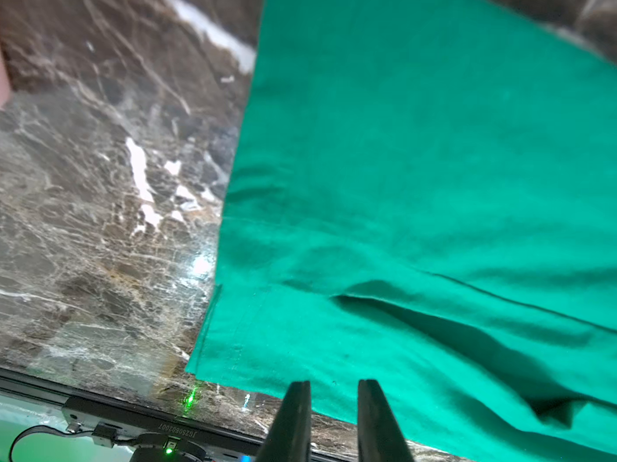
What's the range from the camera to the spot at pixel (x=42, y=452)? 0.427 m
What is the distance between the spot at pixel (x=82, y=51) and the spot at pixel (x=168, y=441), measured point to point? 0.305 m
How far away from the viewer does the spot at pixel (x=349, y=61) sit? 0.082 m
